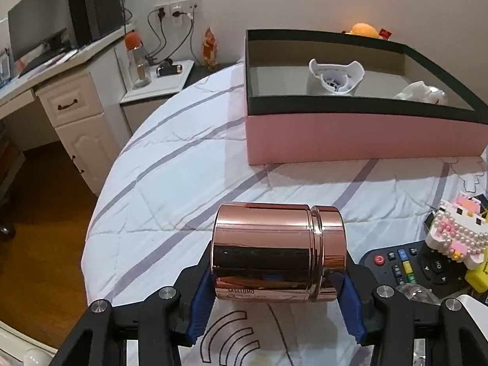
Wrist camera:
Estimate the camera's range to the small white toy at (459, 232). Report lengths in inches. 4.3 inches, roughly.
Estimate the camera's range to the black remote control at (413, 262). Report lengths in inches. 5.0 inches, roughly.
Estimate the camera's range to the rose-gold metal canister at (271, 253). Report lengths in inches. 3.6 inches, roughly.
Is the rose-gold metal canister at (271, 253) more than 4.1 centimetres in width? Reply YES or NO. YES
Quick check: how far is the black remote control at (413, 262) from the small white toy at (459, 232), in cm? Roughly 3.5 centimetres in a straight line.
